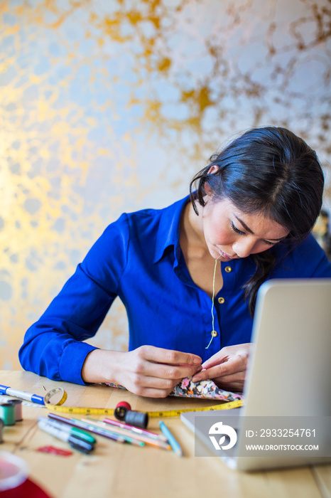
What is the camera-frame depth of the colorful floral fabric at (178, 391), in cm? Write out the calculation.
Edge pixels: (103, 384), (241, 397)
Physical span across the view ~ 37.3 cm
Span in the image = sqrt((241 - 103)**2 + (397 - 384)**2) = 139 px
Focal length ~ 430 px
Distance = focal length * physical span / span in the image = 430 * 37.3 / 139 = 115.4 cm
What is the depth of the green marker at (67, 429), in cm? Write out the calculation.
Edge pixels: (40, 416), (96, 441)
Physical span across the view ~ 12.1 cm
Span in the image = sqrt((96 - 40)**2 + (441 - 416)**2) = 61 px
Distance = focal length * physical span / span in the image = 430 * 12.1 / 61 = 85.3 cm
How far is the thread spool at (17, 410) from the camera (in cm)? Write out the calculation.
Edge pixels: (12, 398), (21, 421)
Physical span across the view ~ 5.2 cm
Span in the image = sqrt((21 - 12)**2 + (421 - 398)**2) = 25 px
Distance = focal length * physical span / span in the image = 430 * 5.2 / 25 = 89.4 cm
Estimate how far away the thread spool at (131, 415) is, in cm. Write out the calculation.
Edge pixels: (115, 408), (147, 425)
Physical span across the view ~ 7.9 cm
Span in the image = sqrt((147 - 115)**2 + (425 - 408)**2) = 36 px
Distance = focal length * physical span / span in the image = 430 * 7.9 / 36 = 94.4 cm
